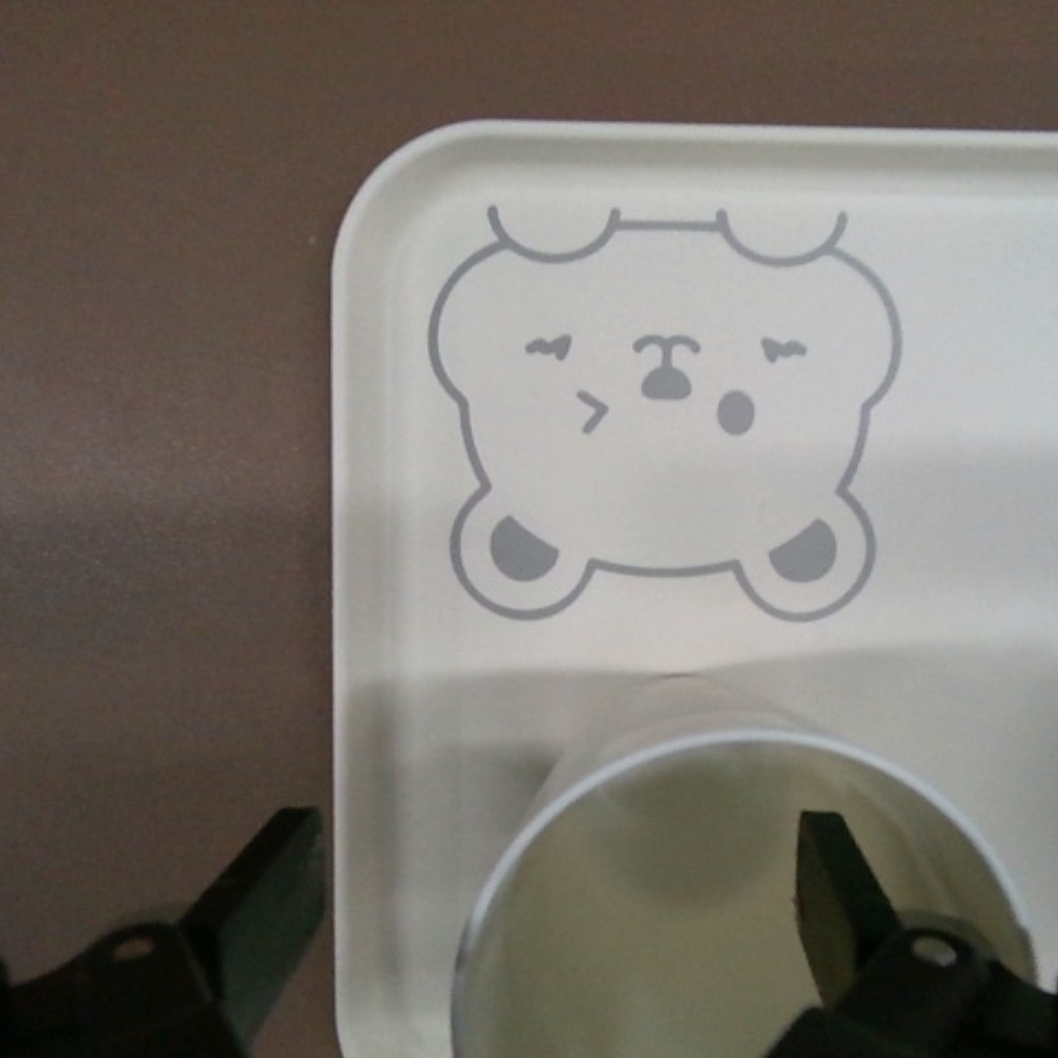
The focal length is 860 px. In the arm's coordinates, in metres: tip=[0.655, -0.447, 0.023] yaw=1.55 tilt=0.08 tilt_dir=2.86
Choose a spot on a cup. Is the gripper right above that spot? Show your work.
Cup: pixel (633, 924)
Spot straight below the gripper: (564, 820)
Gap right in the image: about 0.014 m
Gap up in the image: about -0.022 m
Image right, in the arm's axes = (cos(yaw), sin(yaw)) = (cos(1.55), sin(1.55)) = (0.021, 1.000)
Image up, in the arm's axes = (-sin(yaw), cos(yaw)) = (-1.000, 0.021)
Move = gap right * image right + gap up * image up = 0.014 * (0.021, 1.000) + (-0.022) * (-1.000, 0.021) = (0.022, 0.014) m
Target = tip + move = (0.655, -0.447) + (0.022, 0.014) = (0.677, -0.433) m
Distance to move = sqrt(0.022^2 + 0.014^2) = 0.026 m
Lined up (within 0.02 m)? 0.026 >= 0.02, so no
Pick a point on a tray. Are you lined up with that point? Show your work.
Tray: pixel (907, 435)
Spot straight below the gripper: (564, 820)
Gap right in the image: about 0.078 m
Gap up in the image: about 0.083 m
Image right, in the arm's axes = (cos(yaw), sin(yaw)) = (cos(1.55), sin(1.55)) = (0.021, 1.000)
Image up, in the arm's axes = (-sin(yaw), cos(yaw)) = (-1.000, 0.021)
Move = gap right * image right + gap up * image up = 0.078 * (0.021, 1.000) + 0.083 * (-1.000, 0.021) = (-0.081, 0.080) m
Target = tip + move = (0.655, -0.447) + (-0.081, 0.080) = (0.574, -0.367) m
Distance to move = sqrt((-0.081)^2 + 0.080^2) = 0.114 m
Lined up (within 0.02 m)? 0.114 >= 0.02, so no
